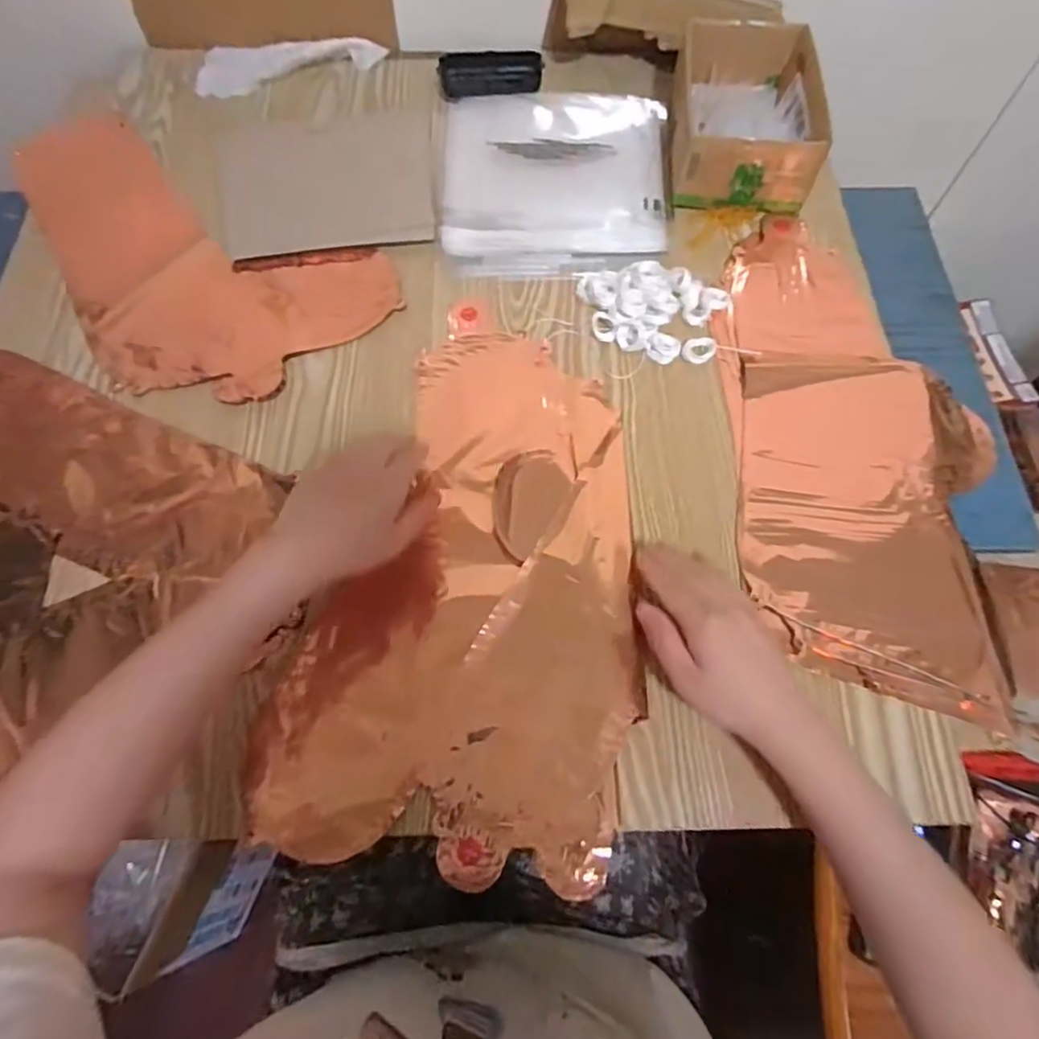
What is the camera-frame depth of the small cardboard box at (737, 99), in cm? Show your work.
Opposite edges: (756, 22), (756, 211)
True span across the line of sight ≈ 18.0 cm
Apparent span = 211 - 22 = 189 px
Focal length ≈ 620 px
Distance = focal length · true span / apparent span = 620 · 18.0 / 189 = 59.0 cm
